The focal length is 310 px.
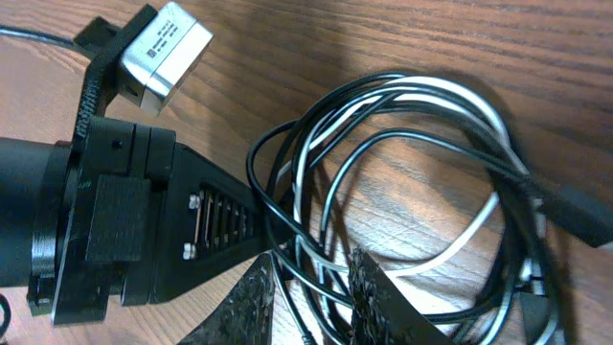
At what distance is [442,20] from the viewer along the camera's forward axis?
5.98 inches

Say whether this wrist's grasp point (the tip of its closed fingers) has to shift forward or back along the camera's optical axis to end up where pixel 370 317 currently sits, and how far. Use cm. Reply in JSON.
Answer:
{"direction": "back", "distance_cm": 2.8}

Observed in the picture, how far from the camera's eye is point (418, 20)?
15.8 cm

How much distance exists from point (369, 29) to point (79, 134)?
0.485 ft

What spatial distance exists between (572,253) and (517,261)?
19 millimetres

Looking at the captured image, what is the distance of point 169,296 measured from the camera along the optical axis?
0.121 metres

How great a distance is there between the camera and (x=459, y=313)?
0.134 metres

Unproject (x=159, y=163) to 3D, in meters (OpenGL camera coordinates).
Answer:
(-0.052, 0.003, -0.111)

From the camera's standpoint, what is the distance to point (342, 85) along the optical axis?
0.172m

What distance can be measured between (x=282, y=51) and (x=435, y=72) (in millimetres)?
98

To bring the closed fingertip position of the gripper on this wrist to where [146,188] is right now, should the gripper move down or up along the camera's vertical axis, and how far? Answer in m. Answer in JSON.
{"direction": "up", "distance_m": 0.029}

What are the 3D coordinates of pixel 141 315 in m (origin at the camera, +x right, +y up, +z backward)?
(-0.139, -0.124, -0.263)

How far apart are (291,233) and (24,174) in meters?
0.118

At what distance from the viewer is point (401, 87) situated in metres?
0.152

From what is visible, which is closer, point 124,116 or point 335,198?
point 335,198

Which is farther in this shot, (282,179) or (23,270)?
(282,179)

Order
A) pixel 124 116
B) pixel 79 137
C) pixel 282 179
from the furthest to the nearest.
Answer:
pixel 124 116, pixel 282 179, pixel 79 137

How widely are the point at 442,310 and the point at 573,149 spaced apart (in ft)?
0.287

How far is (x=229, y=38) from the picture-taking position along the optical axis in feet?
0.754

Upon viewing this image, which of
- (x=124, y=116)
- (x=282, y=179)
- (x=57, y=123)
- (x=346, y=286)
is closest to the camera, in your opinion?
(x=346, y=286)

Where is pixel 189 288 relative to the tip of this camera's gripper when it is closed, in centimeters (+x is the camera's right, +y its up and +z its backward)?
(-4.7, -1.4, -3.4)

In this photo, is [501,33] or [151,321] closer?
[501,33]

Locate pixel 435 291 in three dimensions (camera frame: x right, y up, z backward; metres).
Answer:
(0.062, -0.057, -0.145)

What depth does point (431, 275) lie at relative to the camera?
14.7 centimetres

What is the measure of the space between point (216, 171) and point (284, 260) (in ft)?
0.198

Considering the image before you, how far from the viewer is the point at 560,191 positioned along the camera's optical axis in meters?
0.115

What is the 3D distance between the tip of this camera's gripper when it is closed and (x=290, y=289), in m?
0.099
